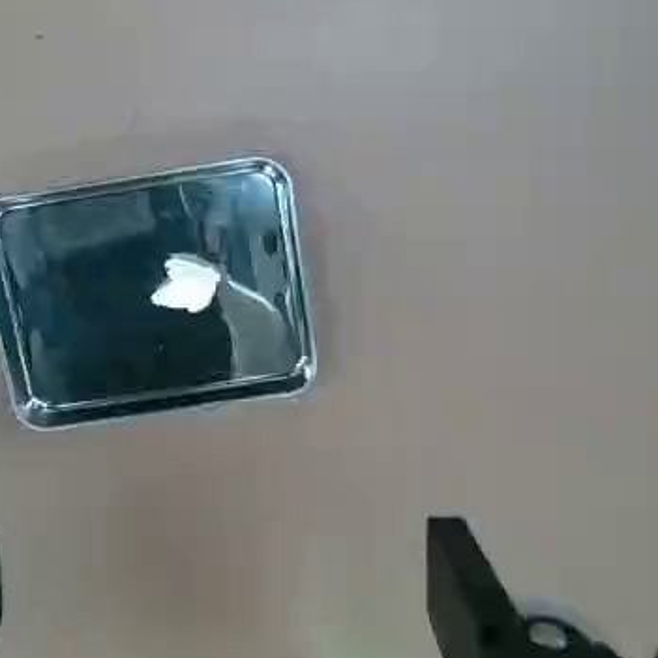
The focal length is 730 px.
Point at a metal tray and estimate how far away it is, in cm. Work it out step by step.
Location: (147, 293)
Edge pixels: (127, 178), (162, 409)
Span in the image = √((162 − 127)² + (409 − 178)²) = 234 px
Actual span ≈ 20.4 cm
Distance from the camera = focal length × actual span / span in the image = 730 × 20.4 / 234 = 63.6 cm
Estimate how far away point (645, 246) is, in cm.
61.3
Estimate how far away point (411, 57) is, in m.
0.583
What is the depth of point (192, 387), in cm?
63.6
